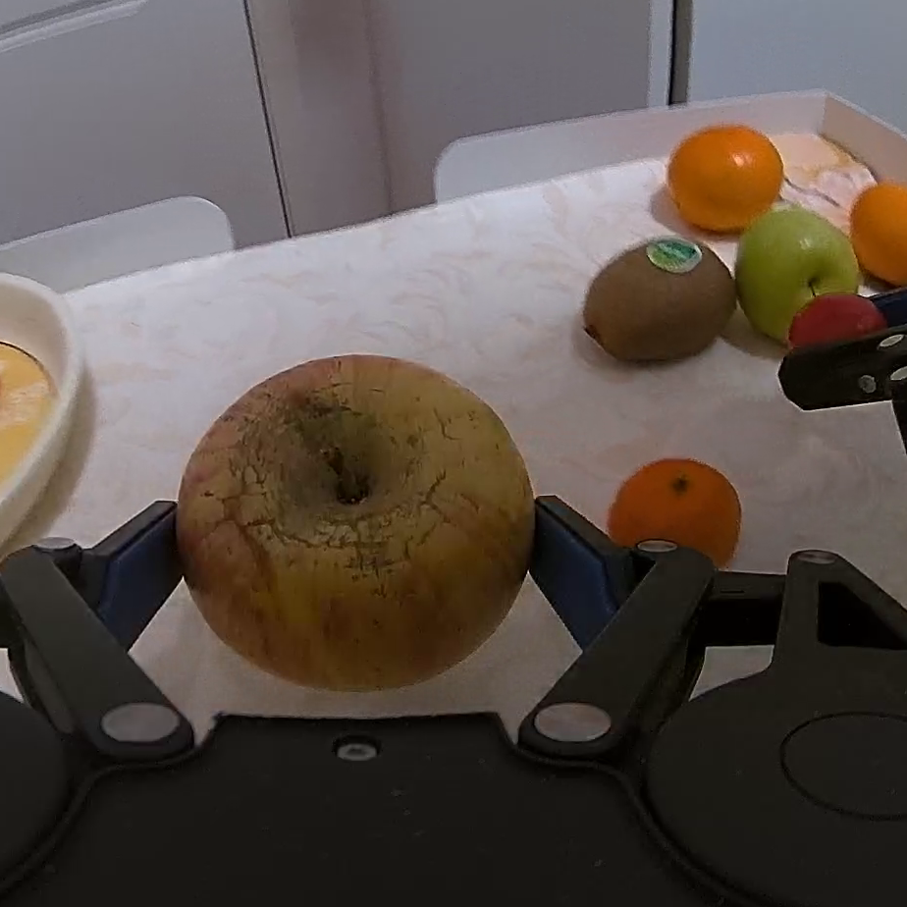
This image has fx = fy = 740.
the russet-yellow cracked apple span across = 65 mm.
